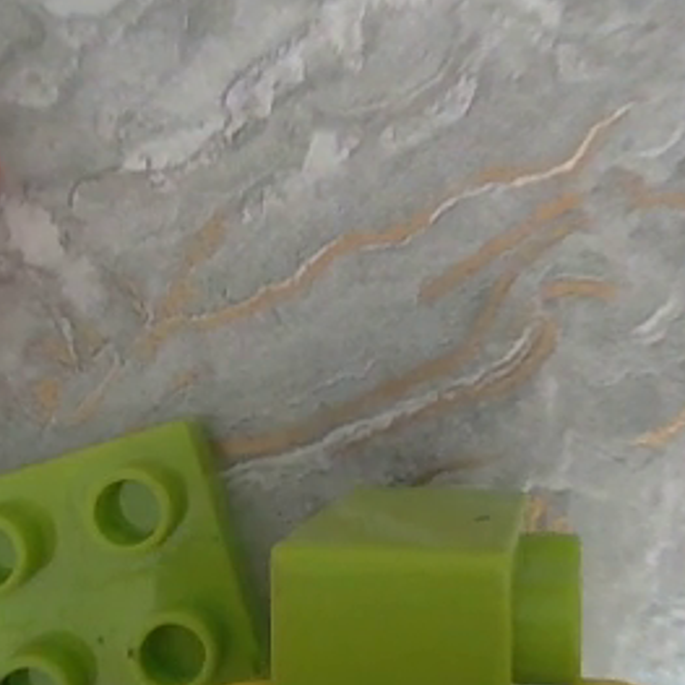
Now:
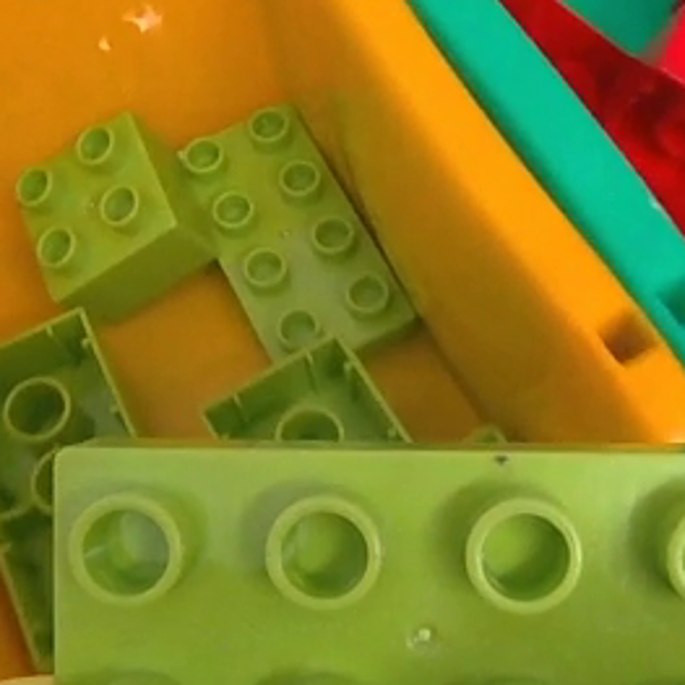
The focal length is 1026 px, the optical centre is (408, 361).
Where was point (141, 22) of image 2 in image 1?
out of view
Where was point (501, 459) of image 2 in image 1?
moved
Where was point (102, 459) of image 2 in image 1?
moved
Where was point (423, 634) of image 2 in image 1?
moved
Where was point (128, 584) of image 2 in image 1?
moved
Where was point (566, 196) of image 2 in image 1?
out of view
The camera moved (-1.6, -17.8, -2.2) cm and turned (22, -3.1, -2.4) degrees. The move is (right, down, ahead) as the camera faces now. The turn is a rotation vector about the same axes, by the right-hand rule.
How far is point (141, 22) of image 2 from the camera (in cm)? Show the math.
In image 1: out of view, so can't triangulate
Estimated depth ≈ 19.8 cm
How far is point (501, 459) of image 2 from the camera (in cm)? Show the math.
In image 1: it moved, so can't triangulate
Estimated depth ≈ 8.5 cm
